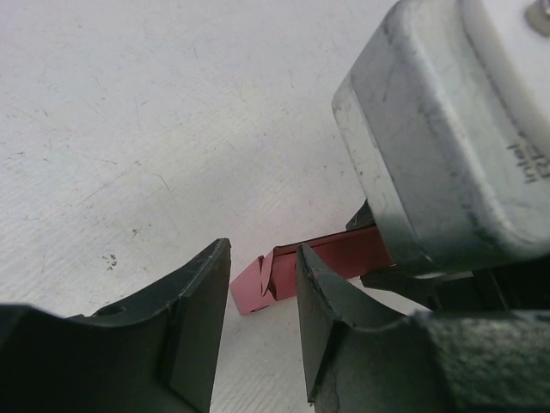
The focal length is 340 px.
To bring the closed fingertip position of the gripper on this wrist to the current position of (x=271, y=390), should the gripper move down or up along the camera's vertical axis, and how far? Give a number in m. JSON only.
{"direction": "down", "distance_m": 0.108}

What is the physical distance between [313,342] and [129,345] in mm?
48

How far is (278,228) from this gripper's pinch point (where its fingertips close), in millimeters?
133

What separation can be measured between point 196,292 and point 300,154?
245mm

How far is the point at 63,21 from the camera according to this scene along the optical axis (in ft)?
0.978

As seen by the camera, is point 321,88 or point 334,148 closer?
point 334,148

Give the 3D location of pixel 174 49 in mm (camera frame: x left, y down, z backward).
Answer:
(95, -154, -322)

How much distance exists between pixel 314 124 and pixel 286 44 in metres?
0.105

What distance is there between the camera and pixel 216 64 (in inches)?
12.99

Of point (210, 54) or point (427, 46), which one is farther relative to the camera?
point (210, 54)

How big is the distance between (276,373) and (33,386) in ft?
0.748

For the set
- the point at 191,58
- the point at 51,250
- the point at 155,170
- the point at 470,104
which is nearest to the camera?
the point at 470,104

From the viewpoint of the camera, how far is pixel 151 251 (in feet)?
0.809

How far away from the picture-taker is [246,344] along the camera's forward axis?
24.1 cm

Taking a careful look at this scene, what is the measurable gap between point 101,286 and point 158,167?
10.0 centimetres

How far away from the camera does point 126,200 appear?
10.04 inches

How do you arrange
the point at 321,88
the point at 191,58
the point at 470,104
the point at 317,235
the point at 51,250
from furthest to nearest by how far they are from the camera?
1. the point at 321,88
2. the point at 191,58
3. the point at 317,235
4. the point at 51,250
5. the point at 470,104

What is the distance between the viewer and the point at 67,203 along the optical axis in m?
0.242

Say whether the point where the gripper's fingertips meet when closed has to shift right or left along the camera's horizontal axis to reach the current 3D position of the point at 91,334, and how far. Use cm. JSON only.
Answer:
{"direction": "left", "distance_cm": 1.8}

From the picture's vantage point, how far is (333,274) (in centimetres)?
10.4

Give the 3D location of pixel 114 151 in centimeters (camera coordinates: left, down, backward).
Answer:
(12.6, -4.6, -26.7)

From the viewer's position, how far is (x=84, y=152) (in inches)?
10.22

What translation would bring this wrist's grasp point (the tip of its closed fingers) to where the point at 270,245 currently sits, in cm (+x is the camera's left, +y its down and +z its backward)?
(-0.3, 1.1, -12.5)

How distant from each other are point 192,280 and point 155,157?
20.3cm

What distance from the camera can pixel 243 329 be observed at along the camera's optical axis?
244mm

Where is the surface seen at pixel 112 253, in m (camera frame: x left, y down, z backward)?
(0.114, 0.030, -0.238)

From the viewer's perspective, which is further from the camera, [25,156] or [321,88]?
[321,88]
